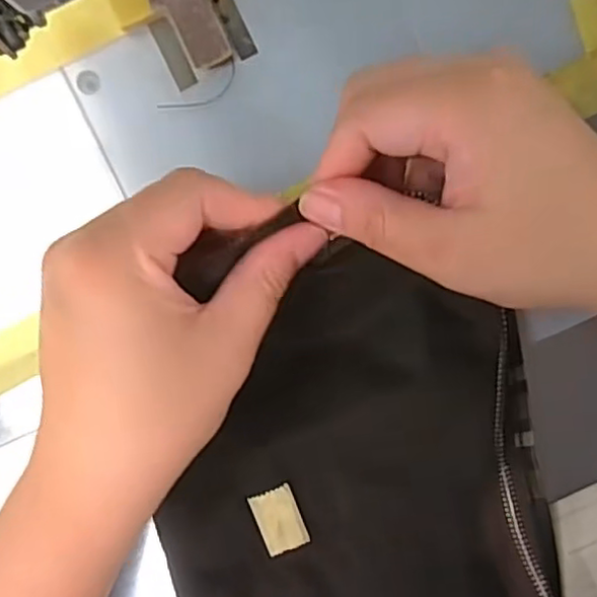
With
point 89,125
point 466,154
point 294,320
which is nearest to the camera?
point 466,154

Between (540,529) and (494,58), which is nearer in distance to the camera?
(494,58)

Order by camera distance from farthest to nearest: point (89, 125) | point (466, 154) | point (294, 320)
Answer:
point (89, 125) → point (294, 320) → point (466, 154)

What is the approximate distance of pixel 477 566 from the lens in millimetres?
262

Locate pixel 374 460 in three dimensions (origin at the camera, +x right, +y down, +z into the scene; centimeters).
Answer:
(3.2, 6.8, 26.7)

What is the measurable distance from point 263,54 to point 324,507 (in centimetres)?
18.3

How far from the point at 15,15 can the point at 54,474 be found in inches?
5.29

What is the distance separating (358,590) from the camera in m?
0.27

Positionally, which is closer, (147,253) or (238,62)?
(147,253)

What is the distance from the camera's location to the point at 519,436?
26.1 cm

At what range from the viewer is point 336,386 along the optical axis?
0.867ft

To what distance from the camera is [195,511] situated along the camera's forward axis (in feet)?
0.86

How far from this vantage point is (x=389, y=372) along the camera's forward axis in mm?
263

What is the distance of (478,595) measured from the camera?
26.1cm

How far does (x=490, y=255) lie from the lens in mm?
205

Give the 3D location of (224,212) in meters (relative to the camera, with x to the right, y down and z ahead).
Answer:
(-0.023, -0.026, 0.219)

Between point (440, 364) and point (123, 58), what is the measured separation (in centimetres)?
17.2

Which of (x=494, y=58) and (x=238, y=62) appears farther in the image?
(x=238, y=62)

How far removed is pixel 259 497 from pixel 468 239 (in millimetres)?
134

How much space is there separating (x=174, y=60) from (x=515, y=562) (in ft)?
0.81

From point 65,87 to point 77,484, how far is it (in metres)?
0.16

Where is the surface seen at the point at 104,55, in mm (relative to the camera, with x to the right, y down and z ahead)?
(-74, -91, 282)

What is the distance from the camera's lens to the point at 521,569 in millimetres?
261
